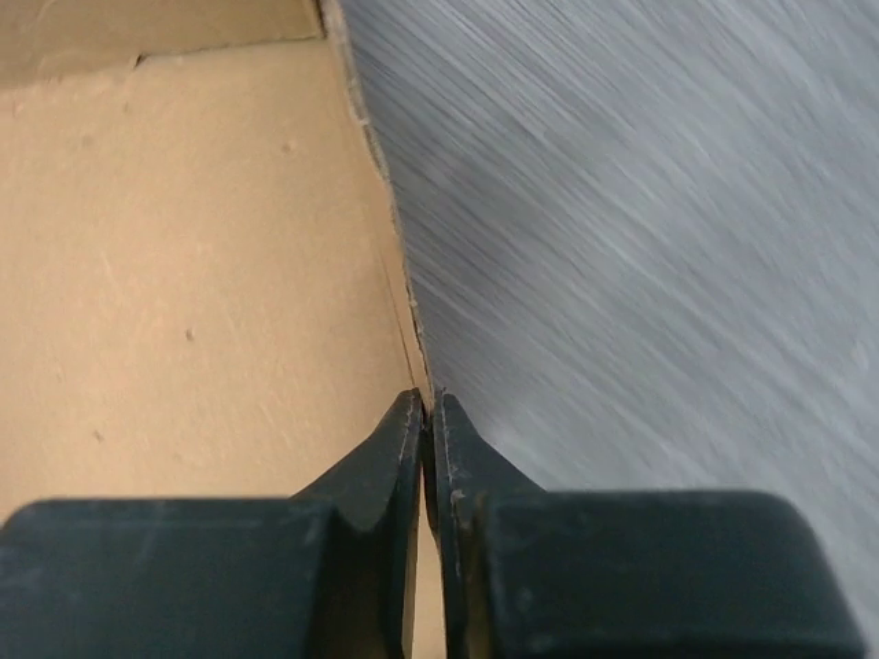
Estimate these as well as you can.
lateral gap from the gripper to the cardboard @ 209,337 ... 2.8 inches left.
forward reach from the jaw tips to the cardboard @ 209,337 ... 1.2 inches.
